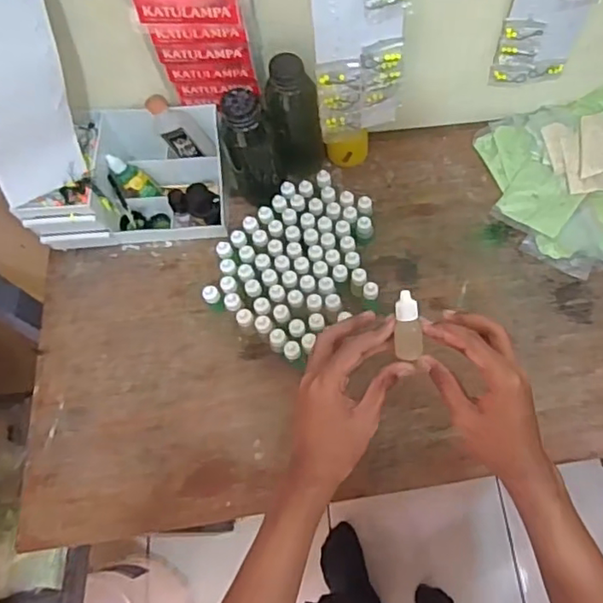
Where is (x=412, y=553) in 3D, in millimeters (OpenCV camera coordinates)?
(253, 540, 1265)

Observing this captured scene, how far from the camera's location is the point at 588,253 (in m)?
0.699

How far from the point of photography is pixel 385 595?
124.6 centimetres

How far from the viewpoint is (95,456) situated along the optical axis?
696 millimetres

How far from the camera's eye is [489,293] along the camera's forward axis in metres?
0.714

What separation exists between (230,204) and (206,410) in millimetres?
272

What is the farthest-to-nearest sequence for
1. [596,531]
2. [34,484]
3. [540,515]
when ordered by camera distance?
[596,531], [34,484], [540,515]

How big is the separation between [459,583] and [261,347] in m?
0.861

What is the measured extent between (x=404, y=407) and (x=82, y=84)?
537 mm

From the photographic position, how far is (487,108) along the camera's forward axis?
30.13 inches

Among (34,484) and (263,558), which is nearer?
(263,558)

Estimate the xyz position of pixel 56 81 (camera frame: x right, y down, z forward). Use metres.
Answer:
(-0.242, -0.229, 0.619)

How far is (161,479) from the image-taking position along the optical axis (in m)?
0.691

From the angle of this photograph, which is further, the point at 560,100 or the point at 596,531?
the point at 596,531

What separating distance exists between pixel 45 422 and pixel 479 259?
556 millimetres

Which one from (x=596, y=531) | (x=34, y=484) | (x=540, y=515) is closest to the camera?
(x=540, y=515)

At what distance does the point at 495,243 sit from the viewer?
29.02 inches

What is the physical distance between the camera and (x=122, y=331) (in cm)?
75.3

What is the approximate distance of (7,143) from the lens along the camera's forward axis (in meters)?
0.639

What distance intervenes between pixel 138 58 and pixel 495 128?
48.0 centimetres

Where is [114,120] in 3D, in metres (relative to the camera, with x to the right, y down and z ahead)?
(-0.227, -0.233, 0.758)

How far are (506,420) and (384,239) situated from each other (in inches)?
14.88

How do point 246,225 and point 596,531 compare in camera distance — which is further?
point 596,531
